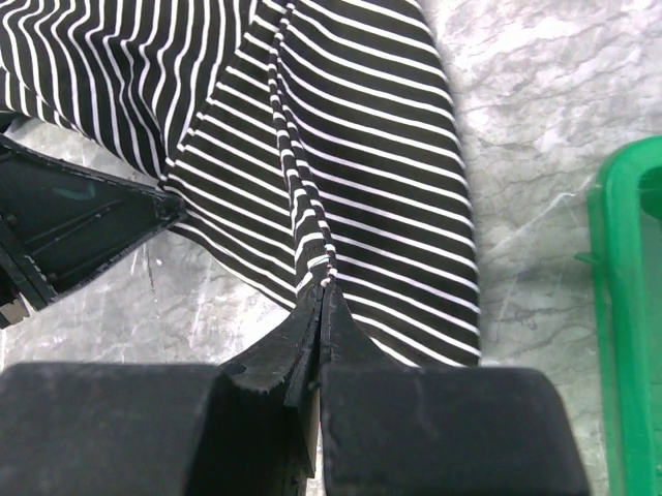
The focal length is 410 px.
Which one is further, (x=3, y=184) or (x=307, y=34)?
(x=307, y=34)

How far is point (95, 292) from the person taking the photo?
0.922 feet

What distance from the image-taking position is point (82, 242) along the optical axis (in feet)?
0.625

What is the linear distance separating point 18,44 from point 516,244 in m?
0.314

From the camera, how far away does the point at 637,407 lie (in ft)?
0.524

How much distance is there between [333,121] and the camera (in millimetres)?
221

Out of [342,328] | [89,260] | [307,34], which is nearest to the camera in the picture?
[342,328]

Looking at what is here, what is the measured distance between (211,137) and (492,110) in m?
0.156

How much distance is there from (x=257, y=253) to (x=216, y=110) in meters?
0.085

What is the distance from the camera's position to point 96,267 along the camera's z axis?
0.195 metres

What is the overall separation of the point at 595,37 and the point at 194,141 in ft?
0.716

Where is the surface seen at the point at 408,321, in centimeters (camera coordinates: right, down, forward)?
(3.7, 4.1, 21.9)

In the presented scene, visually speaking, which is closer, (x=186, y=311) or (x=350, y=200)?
(x=350, y=200)

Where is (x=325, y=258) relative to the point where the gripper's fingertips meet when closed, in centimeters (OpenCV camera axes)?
(0.0, -1.3, 1.4)

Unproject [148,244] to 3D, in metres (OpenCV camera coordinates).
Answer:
(-0.126, -0.001, 0.268)

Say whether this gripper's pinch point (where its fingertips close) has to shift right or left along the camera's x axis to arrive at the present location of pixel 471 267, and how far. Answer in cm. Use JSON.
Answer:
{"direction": "right", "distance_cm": 7.4}

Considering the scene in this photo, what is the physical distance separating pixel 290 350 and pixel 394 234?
0.141 metres

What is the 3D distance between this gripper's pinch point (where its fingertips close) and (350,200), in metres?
0.086

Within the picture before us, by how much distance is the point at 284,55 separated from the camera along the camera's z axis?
22.0 cm

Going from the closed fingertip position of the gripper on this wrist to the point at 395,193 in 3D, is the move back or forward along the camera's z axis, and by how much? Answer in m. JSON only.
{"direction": "forward", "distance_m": 0.068}

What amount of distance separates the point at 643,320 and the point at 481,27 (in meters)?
0.162

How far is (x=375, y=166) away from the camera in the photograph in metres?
0.219

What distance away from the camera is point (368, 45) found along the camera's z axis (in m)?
0.214

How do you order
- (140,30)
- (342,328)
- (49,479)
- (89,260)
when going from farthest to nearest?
(140,30), (89,260), (342,328), (49,479)

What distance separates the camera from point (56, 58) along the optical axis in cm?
23.9

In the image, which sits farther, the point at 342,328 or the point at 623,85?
the point at 623,85

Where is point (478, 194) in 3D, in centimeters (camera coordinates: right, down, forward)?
(7.6, -2.8, 22.3)
